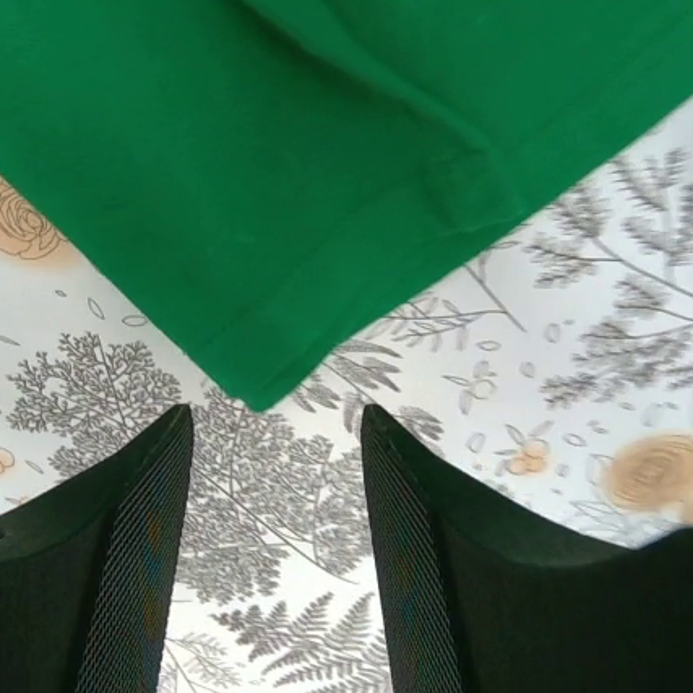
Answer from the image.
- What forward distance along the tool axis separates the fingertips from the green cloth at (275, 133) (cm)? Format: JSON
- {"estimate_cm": 6.7}
